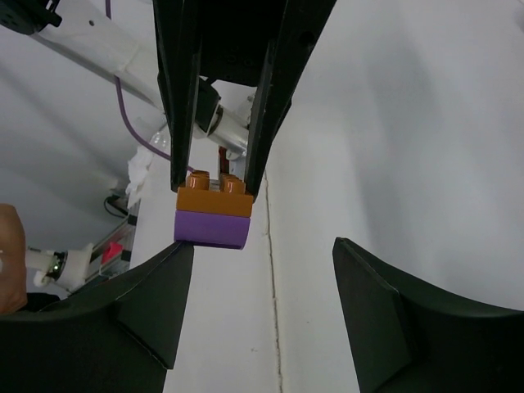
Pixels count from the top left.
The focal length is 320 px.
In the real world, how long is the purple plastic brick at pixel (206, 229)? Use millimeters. 31 mm
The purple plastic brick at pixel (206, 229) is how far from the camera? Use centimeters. 13.8 cm
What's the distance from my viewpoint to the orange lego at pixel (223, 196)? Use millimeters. 134 mm
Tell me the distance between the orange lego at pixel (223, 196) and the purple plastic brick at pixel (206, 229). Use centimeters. 1.6 cm
